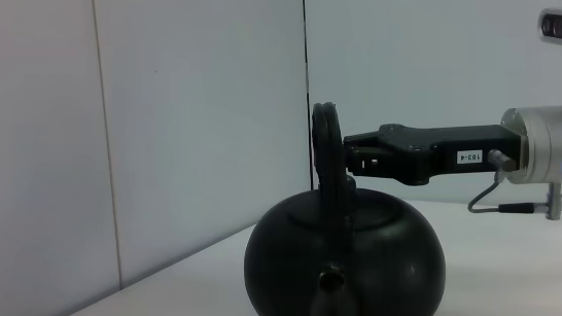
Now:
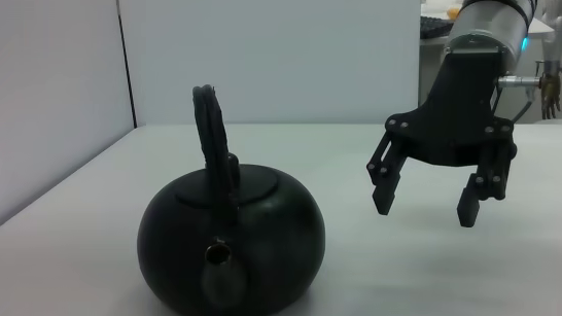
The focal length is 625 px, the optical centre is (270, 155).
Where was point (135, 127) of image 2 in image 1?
hidden
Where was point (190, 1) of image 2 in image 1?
[372, 82]
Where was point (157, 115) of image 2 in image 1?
hidden
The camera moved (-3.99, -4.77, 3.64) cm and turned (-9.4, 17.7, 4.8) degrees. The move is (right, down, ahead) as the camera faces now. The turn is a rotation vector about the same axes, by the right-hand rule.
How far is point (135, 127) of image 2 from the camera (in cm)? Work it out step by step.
Match in image 1: hidden, so can't triangulate
Depth by eye ≈ 90.5 cm
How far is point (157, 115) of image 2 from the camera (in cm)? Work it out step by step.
Match in image 1: hidden, so can't triangulate
Depth by eye ≈ 89.7 cm
